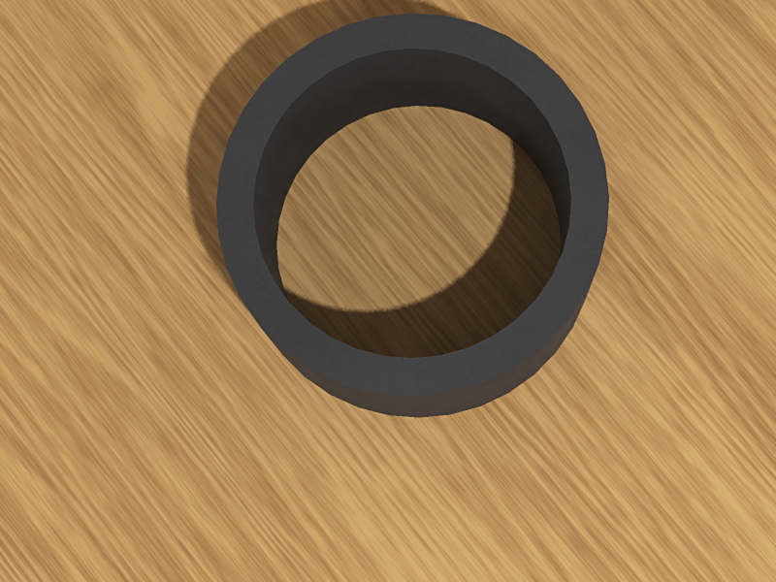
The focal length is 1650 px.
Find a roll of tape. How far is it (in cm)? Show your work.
Location: (375, 83)
Opposite edges: (278, 348), (554, 72)
Span in the image = √((554 - 278)² + (348 - 72)²) = 390 px
Real span ≈ 9.4 cm
Distance = focal length · real span / span in the image = 1650 · 9.4 / 390 = 39.8 cm
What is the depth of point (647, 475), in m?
0.426
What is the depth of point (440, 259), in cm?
43.9
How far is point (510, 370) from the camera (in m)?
0.386
